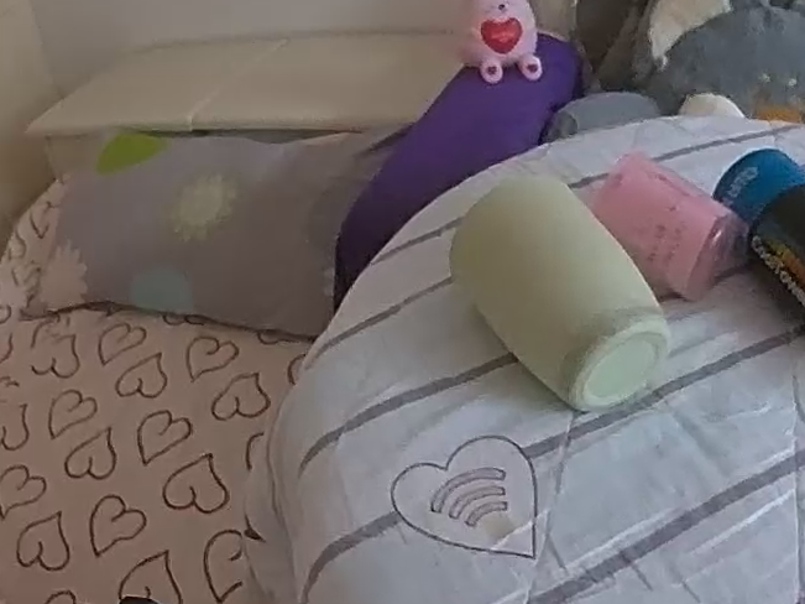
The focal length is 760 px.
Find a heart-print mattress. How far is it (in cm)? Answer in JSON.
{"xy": [77, 425], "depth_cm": 97.3}
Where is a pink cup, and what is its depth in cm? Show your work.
Location: (662, 232)
Endpoints: (619, 161), (717, 280)
Size in pixels = sqrt((717 - 619)^2 + (280 - 161)^2) = 154 px
Physical size ≈ 8.3 cm
Distance from the camera = focal length * physical size / size in pixels = 760 * 8.3 / 154 = 41.0 cm
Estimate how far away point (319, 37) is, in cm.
147.0
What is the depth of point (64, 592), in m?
0.78
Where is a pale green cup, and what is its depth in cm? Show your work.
Location: (557, 295)
Endpoints: (480, 198), (642, 390)
Size in pixels = sqrt((642 - 480)^2 + (390 - 198)^2) = 251 px
Physical size ≈ 12.1 cm
Distance from the camera = focal length * physical size / size in pixels = 760 * 12.1 / 251 = 36.6 cm
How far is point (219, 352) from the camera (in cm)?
105.4
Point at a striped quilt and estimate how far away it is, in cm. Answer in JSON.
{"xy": [757, 558], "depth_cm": 29.6}
